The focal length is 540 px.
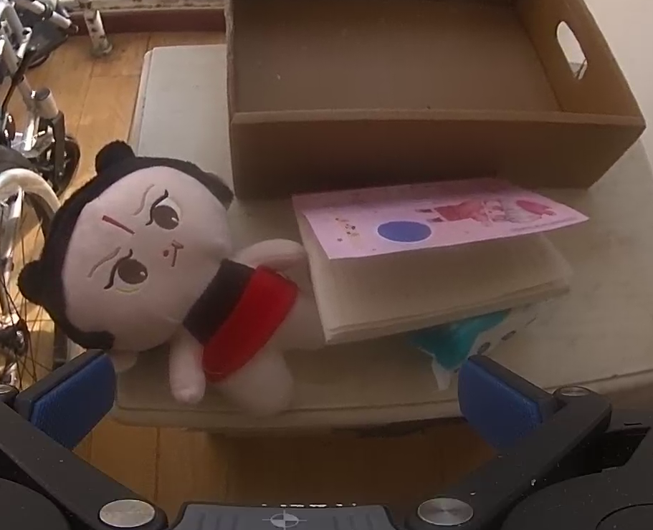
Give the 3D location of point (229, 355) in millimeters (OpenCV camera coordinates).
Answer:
(-61, 58, 335)

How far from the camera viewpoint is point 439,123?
1.175 feet

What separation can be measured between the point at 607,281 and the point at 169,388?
1.242ft

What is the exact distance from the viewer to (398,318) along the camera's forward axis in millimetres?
337

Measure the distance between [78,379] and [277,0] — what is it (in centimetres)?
51.3

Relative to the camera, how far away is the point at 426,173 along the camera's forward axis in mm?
421

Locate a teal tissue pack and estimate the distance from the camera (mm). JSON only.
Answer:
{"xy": [465, 337], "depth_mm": 357}

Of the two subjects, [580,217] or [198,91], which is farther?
[198,91]

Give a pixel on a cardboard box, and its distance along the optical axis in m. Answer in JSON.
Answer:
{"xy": [429, 76], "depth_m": 0.497}

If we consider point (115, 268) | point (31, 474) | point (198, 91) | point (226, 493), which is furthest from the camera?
point (226, 493)

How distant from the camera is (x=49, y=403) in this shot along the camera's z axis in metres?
0.10

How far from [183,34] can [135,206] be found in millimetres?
988

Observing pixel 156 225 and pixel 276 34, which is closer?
pixel 156 225

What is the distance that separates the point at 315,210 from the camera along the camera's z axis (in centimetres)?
36.2

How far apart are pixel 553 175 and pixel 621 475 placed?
16.80 inches

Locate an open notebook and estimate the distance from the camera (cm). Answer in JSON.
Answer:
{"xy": [436, 283], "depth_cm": 34.7}

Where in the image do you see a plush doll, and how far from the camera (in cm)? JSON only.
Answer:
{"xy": [171, 276], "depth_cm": 31.6}

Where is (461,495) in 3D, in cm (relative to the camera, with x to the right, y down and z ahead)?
(1.9, 3.2, 6.8)

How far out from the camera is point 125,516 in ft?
0.20

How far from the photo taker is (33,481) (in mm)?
65

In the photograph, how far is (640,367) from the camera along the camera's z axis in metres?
0.41
